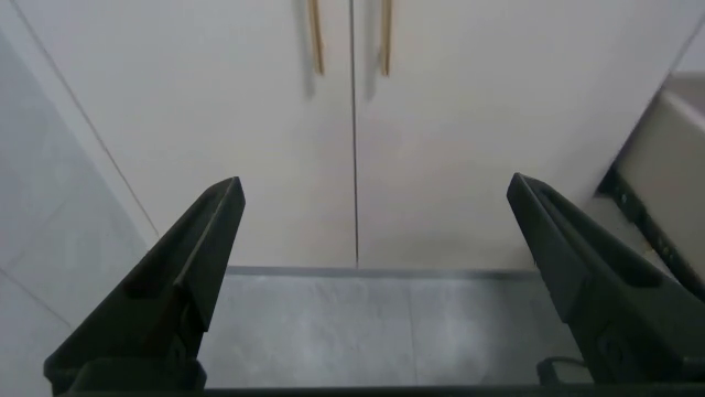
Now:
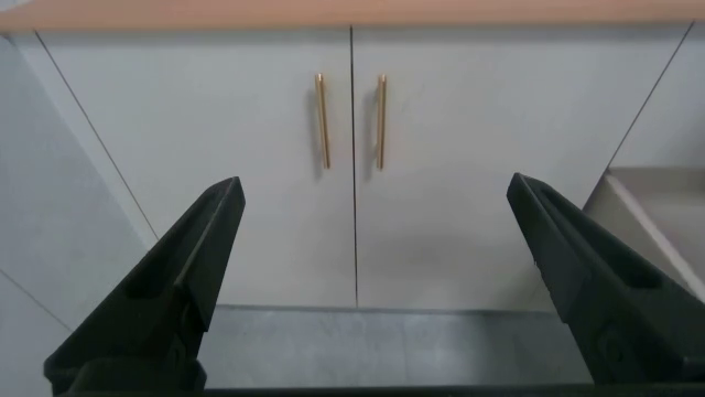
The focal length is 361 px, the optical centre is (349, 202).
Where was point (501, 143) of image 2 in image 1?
[533, 42]
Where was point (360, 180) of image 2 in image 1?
[361, 97]
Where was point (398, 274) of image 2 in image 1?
[404, 225]
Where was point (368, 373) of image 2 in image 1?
[370, 342]
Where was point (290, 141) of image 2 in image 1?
[274, 42]
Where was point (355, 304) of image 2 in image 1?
[355, 266]
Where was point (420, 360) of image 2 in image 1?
[428, 328]
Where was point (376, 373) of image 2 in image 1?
[379, 342]
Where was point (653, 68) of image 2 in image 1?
out of view
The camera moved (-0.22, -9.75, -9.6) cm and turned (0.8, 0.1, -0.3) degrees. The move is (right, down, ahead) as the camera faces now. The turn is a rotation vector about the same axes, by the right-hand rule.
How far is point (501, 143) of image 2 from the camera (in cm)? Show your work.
In image 1: (533, 42)
Lens distortion: small
Without the rotation = (533, 42) rotated by (-0.8, -0.1, 0.3) degrees = (532, 49)
Disparity in y = 49 - 143 = -94 px
Pixels from centre = 49 - 202 = -153 px
Depth = (focal length * move down - pixels from centre * move ahead) / disparity = (361 * (-9.75) - (-153) * (-9.6)) / (-94) = (-3519.75 - 1468.8) / (-94) = -4988.55 / (-94) = 53.1 cm
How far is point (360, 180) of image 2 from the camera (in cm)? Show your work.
In image 1: (361, 97)
Lens distortion: small
Without the rotation = (361, 97) rotated by (-0.8, -0.1, 0.3) degrees = (361, 103)
Disparity in y = 103 - 180 = -77 px
Pixels from centre = 103 - 202 = -99 px
Depth = (focal length * move down - pixels from centre * move ahead) / disparity = (361 * (-9.75) - (-99) * (-9.6)) / (-77) = (-3519.75 - 950.4) / (-77) = -4470.15 / (-77) = 58.1 cm
